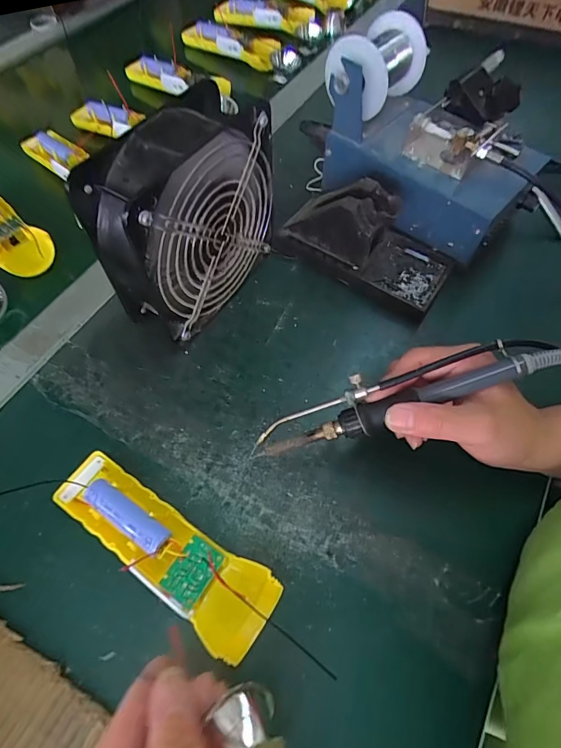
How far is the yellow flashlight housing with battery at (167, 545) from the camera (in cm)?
27.7
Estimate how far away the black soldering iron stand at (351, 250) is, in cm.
38.7
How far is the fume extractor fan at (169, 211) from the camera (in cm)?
33.9
